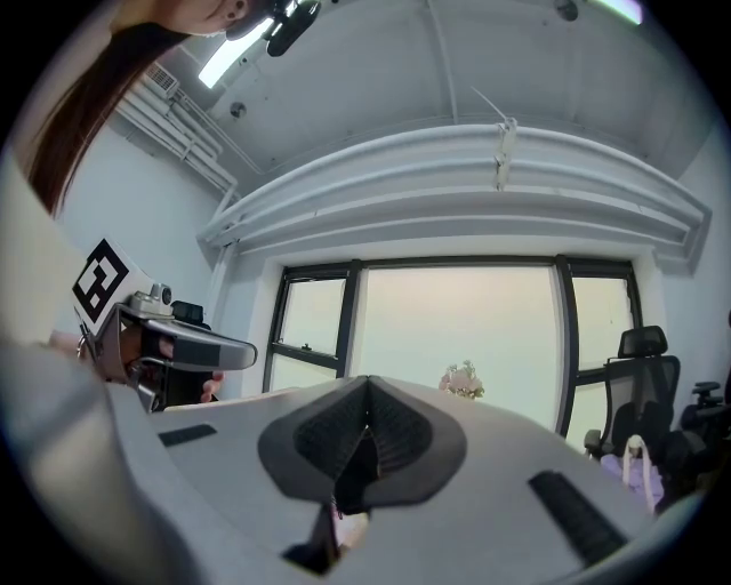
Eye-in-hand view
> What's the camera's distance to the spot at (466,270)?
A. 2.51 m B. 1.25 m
B. 1.25 m
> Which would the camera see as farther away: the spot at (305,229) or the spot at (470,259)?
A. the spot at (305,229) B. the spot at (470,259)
A. the spot at (305,229)
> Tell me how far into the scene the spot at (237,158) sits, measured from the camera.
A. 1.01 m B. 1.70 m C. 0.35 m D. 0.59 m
B. 1.70 m
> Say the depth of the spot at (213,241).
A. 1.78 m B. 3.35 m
A. 1.78 m
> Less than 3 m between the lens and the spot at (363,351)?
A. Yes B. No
A. Yes
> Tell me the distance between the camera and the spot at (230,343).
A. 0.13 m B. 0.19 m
A. 0.13 m
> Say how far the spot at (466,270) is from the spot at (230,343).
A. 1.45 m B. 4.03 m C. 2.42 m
A. 1.45 m
